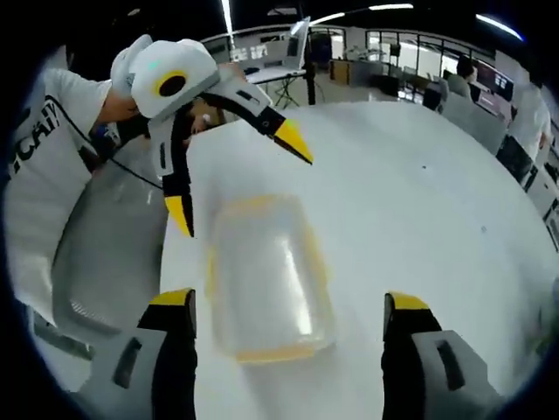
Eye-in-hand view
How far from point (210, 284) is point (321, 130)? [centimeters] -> 47.5 cm
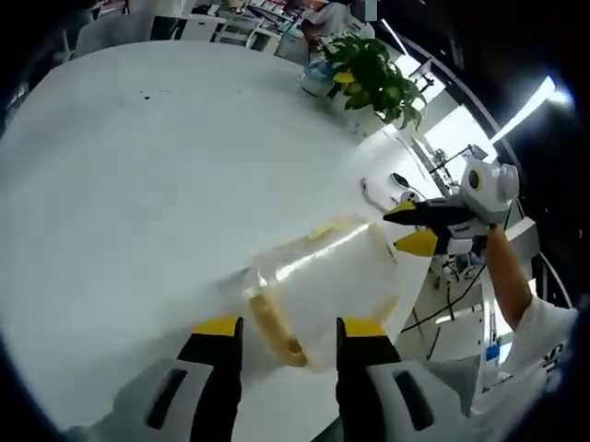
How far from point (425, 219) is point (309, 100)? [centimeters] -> 54.2 cm
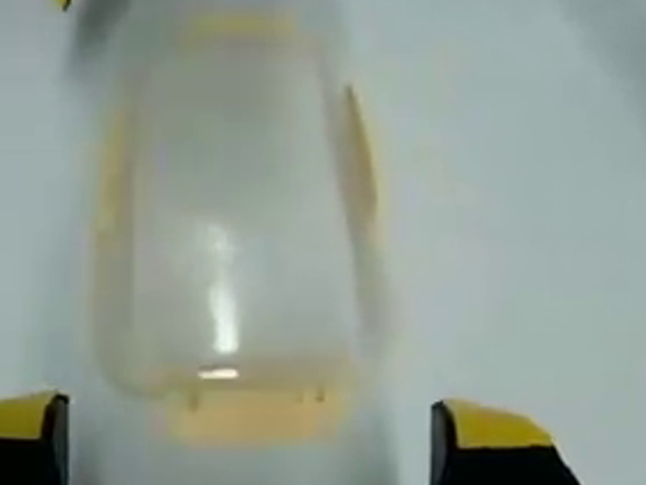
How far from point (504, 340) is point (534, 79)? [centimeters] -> 17.8 cm
